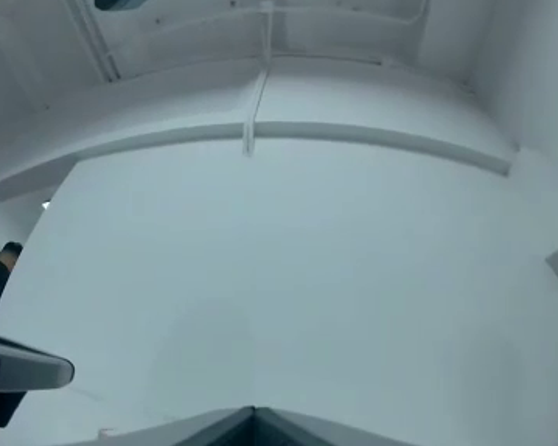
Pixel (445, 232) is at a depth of 74.5 centimetres.
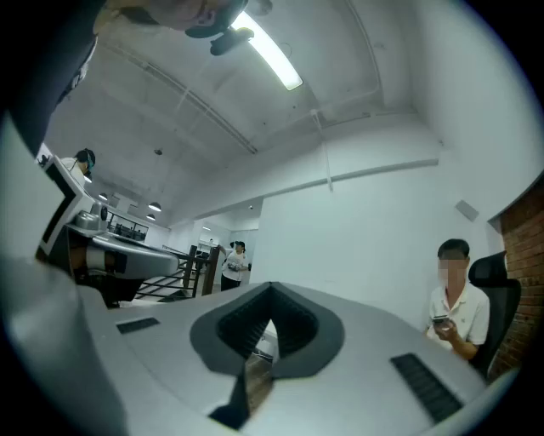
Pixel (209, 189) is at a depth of 371.6 centimetres.
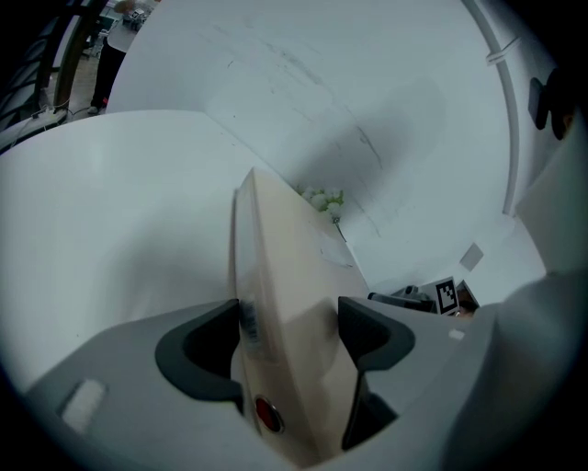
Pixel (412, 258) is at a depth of 73.0 centimetres.
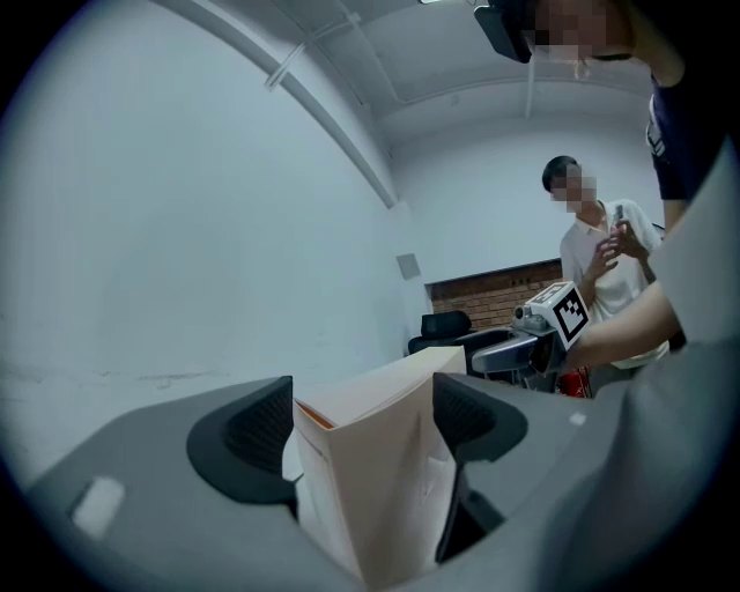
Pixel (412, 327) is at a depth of 140.7 centimetres.
